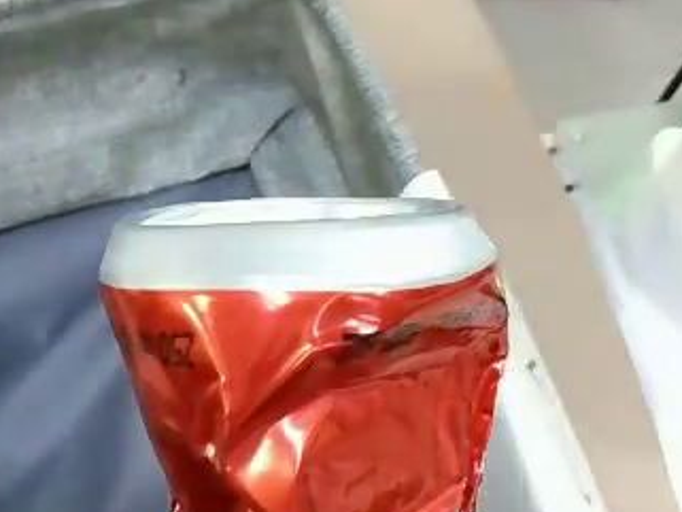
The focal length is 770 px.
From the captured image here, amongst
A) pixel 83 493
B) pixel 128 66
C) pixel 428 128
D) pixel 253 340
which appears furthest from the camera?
pixel 428 128

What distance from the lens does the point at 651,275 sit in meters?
0.464

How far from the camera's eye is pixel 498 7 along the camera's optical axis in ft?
4.890

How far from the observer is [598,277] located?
328 mm

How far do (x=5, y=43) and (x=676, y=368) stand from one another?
40.9cm

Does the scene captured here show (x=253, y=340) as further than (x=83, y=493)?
No

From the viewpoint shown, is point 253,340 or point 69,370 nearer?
point 253,340

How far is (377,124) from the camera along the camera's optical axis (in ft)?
0.815

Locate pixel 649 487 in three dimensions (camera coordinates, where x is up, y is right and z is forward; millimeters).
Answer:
(-91, 128, 289)

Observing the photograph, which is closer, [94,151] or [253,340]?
[253,340]

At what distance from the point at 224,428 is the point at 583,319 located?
0.257 metres

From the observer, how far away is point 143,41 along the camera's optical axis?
0.952 feet

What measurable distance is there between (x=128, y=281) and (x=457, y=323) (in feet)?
0.141

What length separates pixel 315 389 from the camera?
0.091 m

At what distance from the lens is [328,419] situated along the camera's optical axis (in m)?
0.092

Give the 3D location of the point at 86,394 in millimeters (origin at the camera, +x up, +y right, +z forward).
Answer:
(-52, -98, 281)

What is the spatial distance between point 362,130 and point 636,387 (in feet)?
0.519

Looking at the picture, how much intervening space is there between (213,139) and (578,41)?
4.367ft

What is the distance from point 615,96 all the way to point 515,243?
1226 millimetres

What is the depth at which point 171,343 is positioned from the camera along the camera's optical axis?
0.303 feet

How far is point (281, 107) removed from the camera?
0.326 metres

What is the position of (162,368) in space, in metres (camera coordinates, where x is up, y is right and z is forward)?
(-0.014, -0.022, 0.093)

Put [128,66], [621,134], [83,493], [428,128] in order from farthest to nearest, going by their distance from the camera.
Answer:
[621,134] > [428,128] > [128,66] > [83,493]
